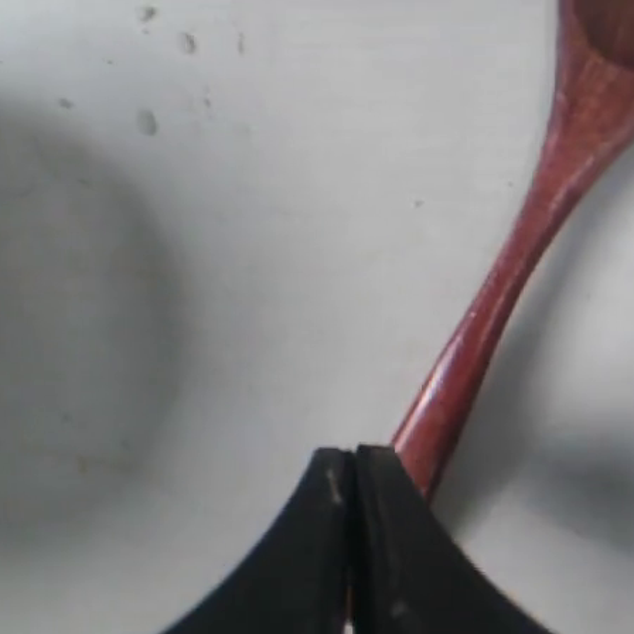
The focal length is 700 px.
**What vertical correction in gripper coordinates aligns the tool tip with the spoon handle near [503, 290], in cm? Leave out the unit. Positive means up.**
2.6

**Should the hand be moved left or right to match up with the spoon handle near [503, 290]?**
right

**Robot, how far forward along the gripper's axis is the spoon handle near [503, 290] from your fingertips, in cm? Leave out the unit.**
3.4

